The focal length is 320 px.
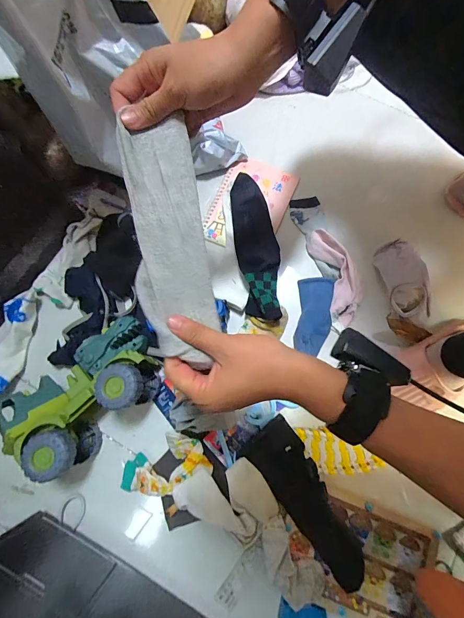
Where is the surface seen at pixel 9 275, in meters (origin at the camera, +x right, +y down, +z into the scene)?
(-0.365, -0.057, 0.545)

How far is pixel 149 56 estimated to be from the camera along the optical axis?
268 millimetres

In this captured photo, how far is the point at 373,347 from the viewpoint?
30.1 cm

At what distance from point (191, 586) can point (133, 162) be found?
0.556m

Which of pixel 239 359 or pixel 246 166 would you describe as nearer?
pixel 239 359

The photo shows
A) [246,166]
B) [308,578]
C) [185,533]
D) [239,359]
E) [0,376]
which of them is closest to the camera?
[239,359]

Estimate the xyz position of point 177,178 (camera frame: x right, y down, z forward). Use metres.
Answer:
(-0.050, -0.122, 0.290)

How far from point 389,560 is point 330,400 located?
37.1cm

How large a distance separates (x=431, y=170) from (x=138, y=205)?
608mm

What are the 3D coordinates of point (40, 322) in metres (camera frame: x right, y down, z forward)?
(-0.327, 0.020, 0.570)

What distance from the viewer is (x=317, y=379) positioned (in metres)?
0.259

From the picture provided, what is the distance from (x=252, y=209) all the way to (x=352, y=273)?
0.201 metres

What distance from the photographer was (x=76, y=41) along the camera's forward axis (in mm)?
369

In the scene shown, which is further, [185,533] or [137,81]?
[185,533]

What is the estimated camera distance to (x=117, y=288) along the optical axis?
1.801ft

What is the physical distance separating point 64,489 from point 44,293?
316 millimetres

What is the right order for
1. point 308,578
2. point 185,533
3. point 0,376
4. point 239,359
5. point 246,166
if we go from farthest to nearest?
point 246,166 → point 0,376 → point 185,533 → point 308,578 → point 239,359

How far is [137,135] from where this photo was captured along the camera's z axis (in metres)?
0.293

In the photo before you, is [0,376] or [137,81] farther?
[0,376]

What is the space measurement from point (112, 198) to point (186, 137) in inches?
13.74

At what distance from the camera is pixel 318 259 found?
0.547m

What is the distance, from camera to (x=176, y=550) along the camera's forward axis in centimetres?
47.9

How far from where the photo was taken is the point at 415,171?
0.608m
